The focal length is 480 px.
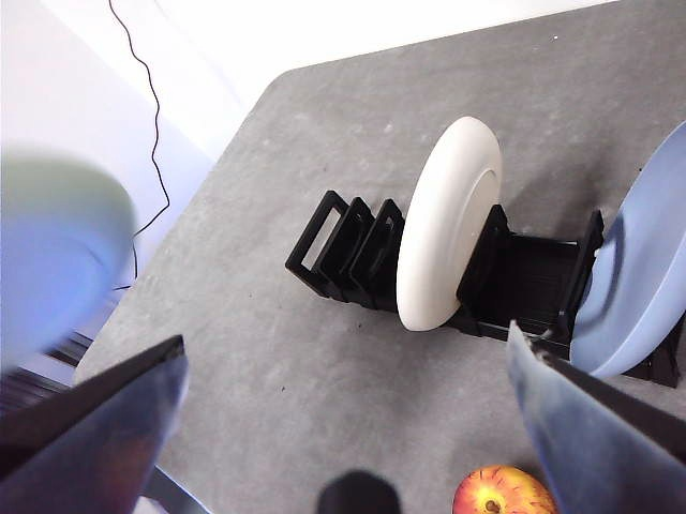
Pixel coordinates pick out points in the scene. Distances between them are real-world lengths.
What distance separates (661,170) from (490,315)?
197mm

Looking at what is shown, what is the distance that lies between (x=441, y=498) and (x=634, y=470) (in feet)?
1.263

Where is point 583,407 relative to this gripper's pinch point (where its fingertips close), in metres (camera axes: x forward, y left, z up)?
(-0.037, -0.046, -0.004)

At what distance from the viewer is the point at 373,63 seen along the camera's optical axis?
2.955 feet

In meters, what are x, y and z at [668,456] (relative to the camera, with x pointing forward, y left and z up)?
(0.076, -0.050, -0.032)

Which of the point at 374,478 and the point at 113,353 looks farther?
the point at 113,353

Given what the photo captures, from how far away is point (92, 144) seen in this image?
4.193 ft

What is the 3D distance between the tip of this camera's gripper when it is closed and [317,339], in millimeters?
478

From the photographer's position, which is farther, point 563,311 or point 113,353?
point 113,353

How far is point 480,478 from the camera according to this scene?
1.204 ft

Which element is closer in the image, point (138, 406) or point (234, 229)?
point (138, 406)

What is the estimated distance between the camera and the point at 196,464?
1.954 ft

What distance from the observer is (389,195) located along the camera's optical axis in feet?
2.232

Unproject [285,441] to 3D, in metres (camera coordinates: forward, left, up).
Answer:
(0.542, 0.074, -0.209)

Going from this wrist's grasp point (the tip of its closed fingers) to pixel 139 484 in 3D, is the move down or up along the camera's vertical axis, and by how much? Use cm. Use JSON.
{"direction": "down", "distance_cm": 2.3}

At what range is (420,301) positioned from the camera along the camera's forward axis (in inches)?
15.17

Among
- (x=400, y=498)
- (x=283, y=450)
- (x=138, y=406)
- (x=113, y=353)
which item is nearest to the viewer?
(x=138, y=406)

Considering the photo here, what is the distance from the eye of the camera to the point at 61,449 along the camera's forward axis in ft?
0.255

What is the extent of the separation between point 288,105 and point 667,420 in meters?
0.986

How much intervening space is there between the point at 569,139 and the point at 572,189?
74 millimetres

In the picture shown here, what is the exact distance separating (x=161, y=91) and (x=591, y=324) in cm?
127.7

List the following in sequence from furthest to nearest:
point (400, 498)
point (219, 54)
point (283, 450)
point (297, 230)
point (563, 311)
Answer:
point (219, 54)
point (297, 230)
point (283, 450)
point (400, 498)
point (563, 311)

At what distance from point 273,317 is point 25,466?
0.607 m

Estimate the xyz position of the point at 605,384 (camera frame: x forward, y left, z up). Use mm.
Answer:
(104, -54, -28)

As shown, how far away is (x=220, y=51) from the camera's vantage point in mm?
1137

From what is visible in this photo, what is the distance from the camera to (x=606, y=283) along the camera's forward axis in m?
0.436

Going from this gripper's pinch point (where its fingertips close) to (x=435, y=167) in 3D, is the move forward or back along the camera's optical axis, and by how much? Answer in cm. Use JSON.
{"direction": "forward", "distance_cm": 22.7}
